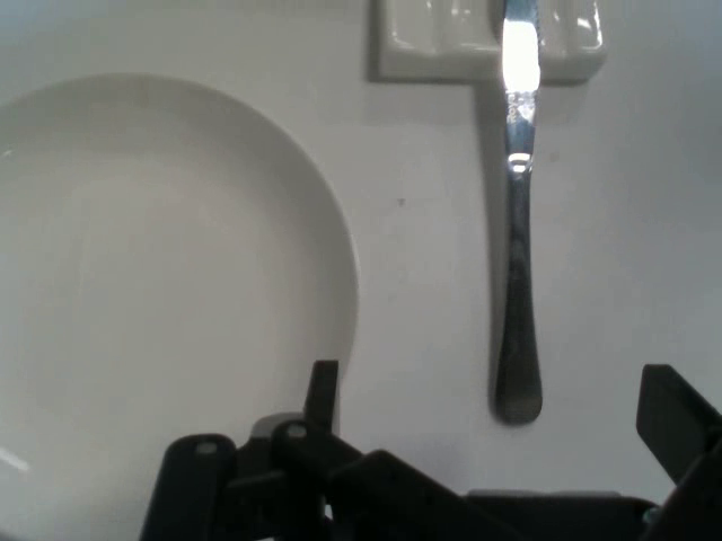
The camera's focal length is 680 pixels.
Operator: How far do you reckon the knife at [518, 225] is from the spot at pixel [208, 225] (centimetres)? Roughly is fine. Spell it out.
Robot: thirteen centimetres
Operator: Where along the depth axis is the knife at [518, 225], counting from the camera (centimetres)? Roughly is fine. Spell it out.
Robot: thirty centimetres
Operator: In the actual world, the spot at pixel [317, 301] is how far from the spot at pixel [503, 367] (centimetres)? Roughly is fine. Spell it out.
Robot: eight centimetres
